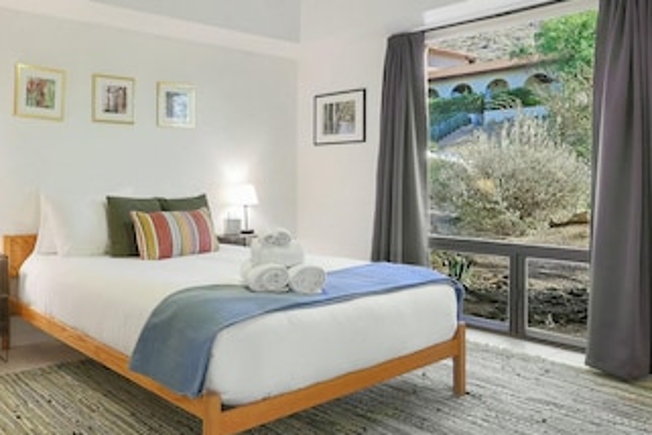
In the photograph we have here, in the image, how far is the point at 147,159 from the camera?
4.39 m

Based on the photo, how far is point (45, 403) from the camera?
9.15ft

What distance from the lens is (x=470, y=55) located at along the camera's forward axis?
4708 millimetres

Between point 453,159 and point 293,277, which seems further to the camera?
point 453,159

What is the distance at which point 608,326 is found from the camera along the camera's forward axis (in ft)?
12.6

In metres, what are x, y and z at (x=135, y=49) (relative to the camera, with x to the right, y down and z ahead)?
(-1.50, -1.31, 4.25)

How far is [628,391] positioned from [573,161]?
1488 mm

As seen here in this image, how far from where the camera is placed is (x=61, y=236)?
3.49 metres

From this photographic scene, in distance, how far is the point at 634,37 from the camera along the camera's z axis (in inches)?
148

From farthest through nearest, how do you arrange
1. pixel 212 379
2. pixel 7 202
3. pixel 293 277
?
pixel 7 202
pixel 293 277
pixel 212 379

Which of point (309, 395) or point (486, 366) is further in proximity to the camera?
point (486, 366)

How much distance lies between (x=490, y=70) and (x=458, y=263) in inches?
58.5

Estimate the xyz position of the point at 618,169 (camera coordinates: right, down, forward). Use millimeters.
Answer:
(1648, -293, 3824)

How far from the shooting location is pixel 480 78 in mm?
4641

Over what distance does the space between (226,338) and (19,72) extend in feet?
8.74

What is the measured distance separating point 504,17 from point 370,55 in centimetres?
111

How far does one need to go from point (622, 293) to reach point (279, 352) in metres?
2.41

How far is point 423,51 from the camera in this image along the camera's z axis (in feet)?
15.6

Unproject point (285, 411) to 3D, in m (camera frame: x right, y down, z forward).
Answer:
(-0.18, 0.76, 2.33)

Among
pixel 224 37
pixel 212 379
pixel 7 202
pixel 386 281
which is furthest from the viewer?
pixel 224 37

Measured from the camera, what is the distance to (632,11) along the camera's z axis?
12.3 feet

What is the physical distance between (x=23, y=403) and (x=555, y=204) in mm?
3618
